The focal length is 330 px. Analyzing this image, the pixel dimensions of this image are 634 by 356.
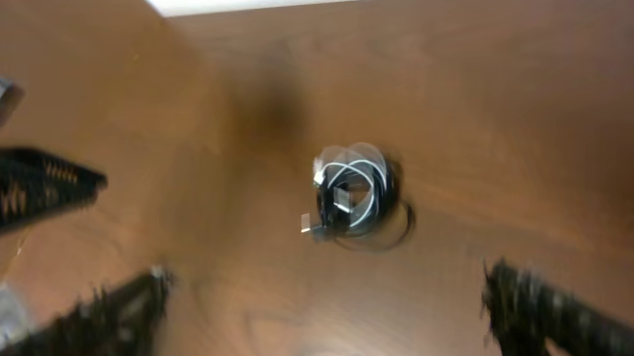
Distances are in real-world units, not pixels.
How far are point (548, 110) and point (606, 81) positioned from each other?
60 millimetres

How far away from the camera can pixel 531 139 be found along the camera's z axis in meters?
0.362

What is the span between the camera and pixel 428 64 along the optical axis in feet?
1.492

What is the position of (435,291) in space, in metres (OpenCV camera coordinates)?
(0.128, 0.123, 0.352)

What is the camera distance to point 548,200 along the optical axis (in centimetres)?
33.5

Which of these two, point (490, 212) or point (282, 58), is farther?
point (282, 58)

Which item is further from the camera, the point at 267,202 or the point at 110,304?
the point at 267,202

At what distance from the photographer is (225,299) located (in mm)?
469

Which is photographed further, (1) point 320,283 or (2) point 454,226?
(1) point 320,283

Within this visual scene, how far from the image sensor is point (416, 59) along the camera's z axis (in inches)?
18.40

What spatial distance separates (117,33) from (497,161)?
3.164ft

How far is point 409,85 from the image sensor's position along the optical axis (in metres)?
0.457

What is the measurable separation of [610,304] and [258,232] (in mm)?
399

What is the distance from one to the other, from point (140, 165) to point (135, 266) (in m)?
0.217

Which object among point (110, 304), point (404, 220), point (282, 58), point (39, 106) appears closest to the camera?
point (110, 304)

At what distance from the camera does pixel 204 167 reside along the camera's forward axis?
587 mm

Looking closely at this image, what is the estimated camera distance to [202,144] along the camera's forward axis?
613 millimetres

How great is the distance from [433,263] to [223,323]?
298 mm

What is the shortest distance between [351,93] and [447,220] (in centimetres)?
23.8

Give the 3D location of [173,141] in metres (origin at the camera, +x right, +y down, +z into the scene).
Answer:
(-0.291, -0.074, 0.657)

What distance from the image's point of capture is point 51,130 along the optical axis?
808 mm

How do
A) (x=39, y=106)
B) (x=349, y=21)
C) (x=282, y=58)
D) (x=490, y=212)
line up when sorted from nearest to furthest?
(x=490, y=212)
(x=349, y=21)
(x=282, y=58)
(x=39, y=106)

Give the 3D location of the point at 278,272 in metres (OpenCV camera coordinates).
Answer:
(-0.052, 0.130, 0.446)
